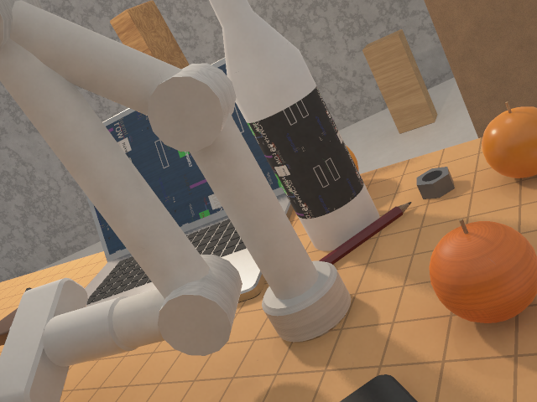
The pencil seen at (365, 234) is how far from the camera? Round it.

51 cm or so.

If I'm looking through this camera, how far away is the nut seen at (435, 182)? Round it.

52 cm from the camera.

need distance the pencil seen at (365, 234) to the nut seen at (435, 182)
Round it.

That's roughly 8 cm.

